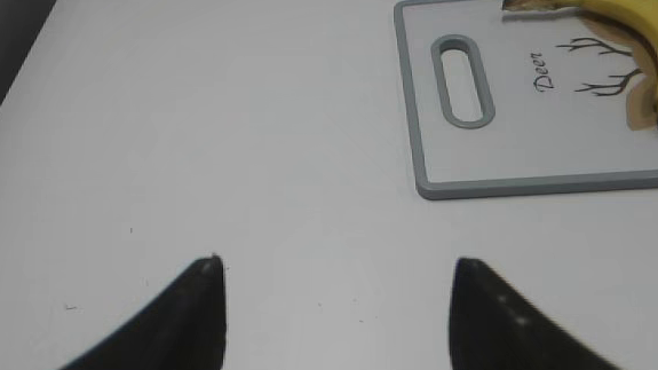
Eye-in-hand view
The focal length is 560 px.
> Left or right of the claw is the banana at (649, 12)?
Confirmed: right.
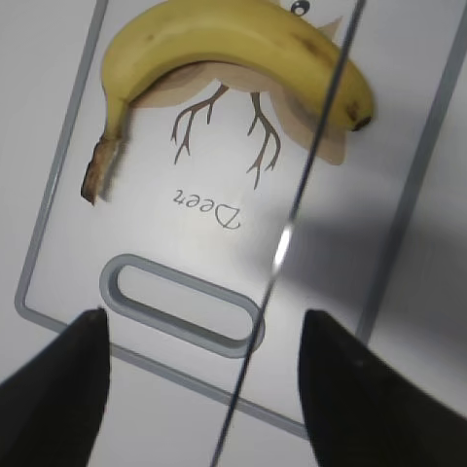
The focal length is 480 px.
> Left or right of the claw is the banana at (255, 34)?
Confirmed: right.
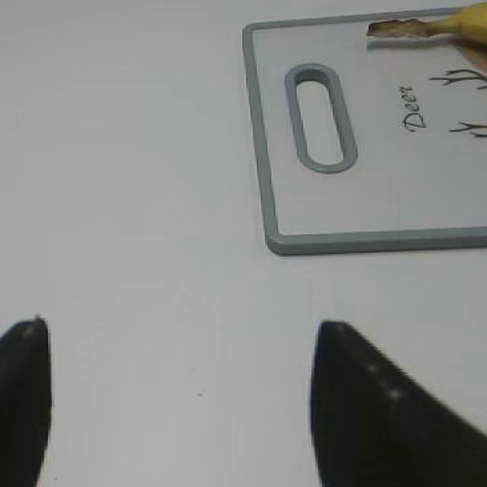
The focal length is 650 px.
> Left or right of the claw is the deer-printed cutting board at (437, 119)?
Confirmed: right.
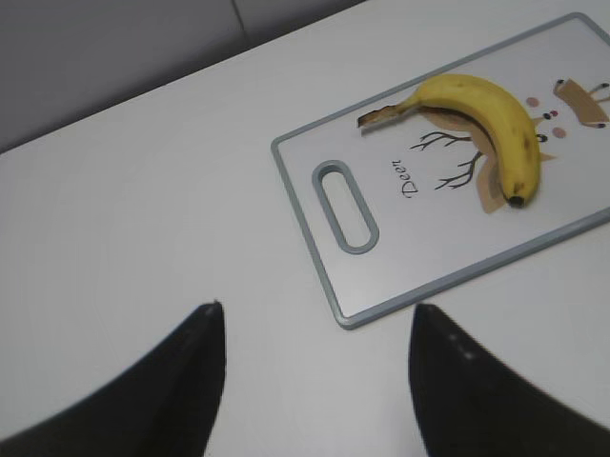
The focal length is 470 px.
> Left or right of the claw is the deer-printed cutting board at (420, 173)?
Confirmed: right.
